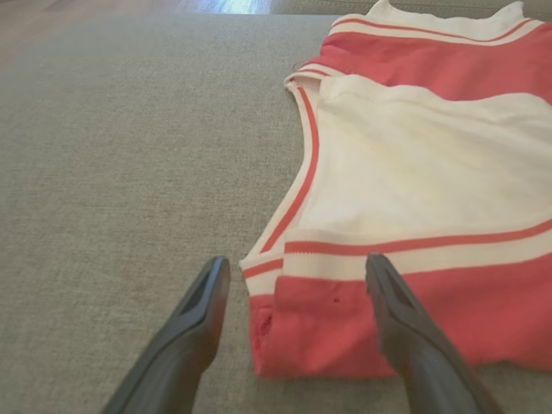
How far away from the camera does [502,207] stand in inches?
5.26

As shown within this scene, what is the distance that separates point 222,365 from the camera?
0.113 metres

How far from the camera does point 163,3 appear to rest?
1480 millimetres

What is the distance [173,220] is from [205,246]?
21 millimetres

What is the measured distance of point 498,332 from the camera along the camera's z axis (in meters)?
0.103

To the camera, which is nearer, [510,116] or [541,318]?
[541,318]

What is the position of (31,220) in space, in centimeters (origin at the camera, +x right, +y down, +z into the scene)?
(-11.0, 0.6, 16.0)

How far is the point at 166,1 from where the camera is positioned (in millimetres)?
1492

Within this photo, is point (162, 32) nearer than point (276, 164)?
No

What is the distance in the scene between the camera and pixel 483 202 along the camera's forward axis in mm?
136

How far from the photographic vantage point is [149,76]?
246mm

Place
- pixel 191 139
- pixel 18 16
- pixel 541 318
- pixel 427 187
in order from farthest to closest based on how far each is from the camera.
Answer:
1. pixel 18 16
2. pixel 191 139
3. pixel 427 187
4. pixel 541 318

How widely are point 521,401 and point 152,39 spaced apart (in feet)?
1.097

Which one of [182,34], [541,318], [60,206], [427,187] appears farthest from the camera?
[182,34]

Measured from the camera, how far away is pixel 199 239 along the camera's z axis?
0.477 ft

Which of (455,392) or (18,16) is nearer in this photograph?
(455,392)

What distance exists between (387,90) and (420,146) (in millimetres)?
44

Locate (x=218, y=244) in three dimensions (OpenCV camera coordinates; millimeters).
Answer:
(-24, 16, 143)

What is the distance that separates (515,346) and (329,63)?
0.184m

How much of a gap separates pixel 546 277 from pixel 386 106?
10.7cm

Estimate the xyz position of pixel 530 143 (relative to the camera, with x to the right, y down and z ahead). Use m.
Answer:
(0.112, -0.028, 0.146)

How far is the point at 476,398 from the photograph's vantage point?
0.057 metres

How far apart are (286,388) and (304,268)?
3.9 centimetres
